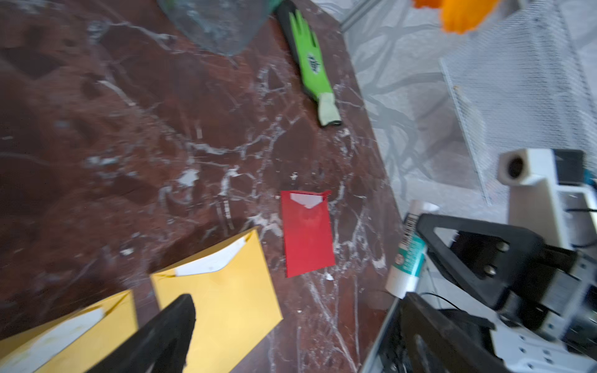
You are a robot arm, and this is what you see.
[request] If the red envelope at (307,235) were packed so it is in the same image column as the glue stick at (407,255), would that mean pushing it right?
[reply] yes
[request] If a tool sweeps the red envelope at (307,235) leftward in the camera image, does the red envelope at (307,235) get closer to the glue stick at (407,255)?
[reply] no
